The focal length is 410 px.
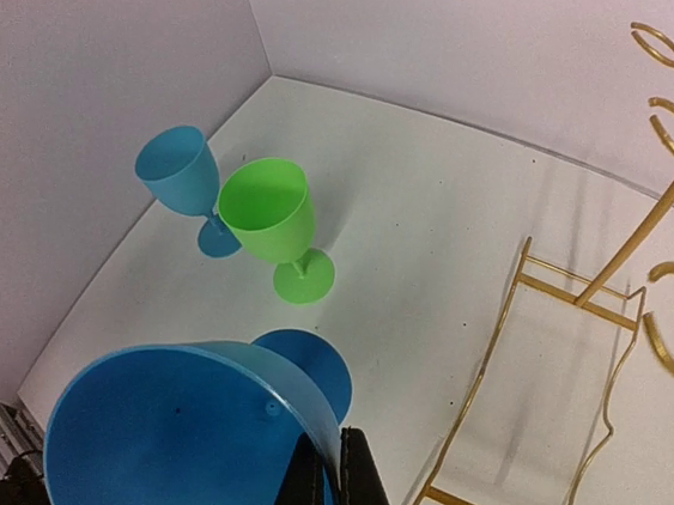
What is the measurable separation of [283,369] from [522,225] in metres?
0.463

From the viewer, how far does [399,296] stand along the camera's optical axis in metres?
0.466

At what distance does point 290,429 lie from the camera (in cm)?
16.3

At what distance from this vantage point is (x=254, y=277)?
508mm

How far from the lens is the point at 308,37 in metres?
0.617

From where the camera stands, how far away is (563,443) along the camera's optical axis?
350 millimetres

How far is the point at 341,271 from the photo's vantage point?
1.617 feet

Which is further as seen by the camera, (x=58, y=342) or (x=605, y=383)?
(x=58, y=342)

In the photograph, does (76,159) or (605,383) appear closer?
(605,383)

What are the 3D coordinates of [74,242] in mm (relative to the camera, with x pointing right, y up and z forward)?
(-368, 12, 498)

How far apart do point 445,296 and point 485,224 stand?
112 millimetres

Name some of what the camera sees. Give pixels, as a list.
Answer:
- green glass (266, 210)
- smaller blue glass (178, 171)
- big blue wine glass (189, 444)

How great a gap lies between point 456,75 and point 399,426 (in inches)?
18.53

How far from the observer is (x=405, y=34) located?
0.524m

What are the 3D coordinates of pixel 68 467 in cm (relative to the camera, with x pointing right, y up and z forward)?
(-7.9, -6.5, 9.3)

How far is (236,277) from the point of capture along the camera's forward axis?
512mm

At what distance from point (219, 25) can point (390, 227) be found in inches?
16.67

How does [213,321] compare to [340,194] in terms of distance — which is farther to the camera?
[340,194]
